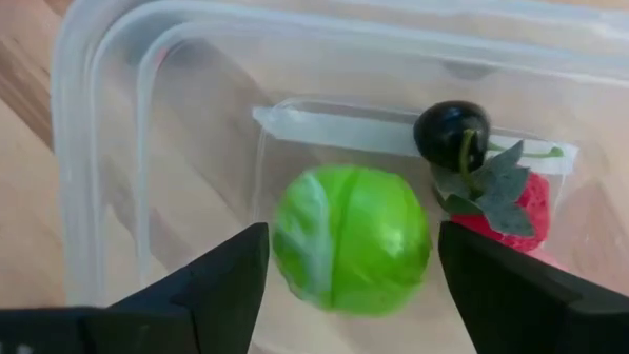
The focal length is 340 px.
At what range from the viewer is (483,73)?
12.6cm

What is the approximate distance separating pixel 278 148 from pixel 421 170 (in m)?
0.058

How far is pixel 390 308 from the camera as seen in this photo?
10.4 cm

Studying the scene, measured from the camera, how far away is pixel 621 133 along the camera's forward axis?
0.410 feet

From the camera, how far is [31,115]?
14.9 centimetres

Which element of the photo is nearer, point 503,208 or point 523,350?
point 523,350

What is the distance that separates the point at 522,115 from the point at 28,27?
19.7 centimetres

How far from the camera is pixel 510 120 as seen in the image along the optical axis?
0.128 metres

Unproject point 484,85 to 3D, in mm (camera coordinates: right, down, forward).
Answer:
(64, -34, 126)

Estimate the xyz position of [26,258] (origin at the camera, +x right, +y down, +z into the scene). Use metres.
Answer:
(-0.141, 0.040, 0.169)

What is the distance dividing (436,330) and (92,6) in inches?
7.93

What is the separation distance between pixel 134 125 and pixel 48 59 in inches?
1.65

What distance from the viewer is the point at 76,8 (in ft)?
0.446

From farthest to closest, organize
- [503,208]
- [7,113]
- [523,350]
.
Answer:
[7,113] → [503,208] → [523,350]

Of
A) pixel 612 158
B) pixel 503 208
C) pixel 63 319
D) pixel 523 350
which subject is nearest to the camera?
pixel 63 319

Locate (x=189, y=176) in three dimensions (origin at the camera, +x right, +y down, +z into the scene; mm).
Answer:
(-55, 0, 152)

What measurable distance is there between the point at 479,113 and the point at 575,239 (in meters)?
0.078

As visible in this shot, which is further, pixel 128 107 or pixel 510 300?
pixel 128 107

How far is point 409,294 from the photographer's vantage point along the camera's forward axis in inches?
4.04

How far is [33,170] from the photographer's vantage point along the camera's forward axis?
0.512 feet

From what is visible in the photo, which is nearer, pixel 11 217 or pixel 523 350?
pixel 523 350

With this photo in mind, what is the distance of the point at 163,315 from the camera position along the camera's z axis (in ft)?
0.165
